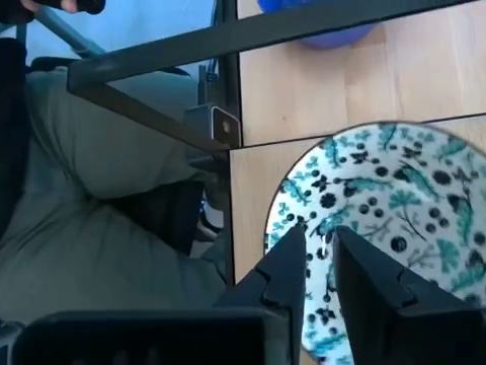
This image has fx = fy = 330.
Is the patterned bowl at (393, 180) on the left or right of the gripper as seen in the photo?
Right
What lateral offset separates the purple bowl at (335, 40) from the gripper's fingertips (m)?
Right by 0.025 m
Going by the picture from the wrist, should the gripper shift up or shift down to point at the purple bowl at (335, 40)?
Up
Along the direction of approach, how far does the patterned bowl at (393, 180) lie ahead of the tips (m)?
Roughly 0.058 m
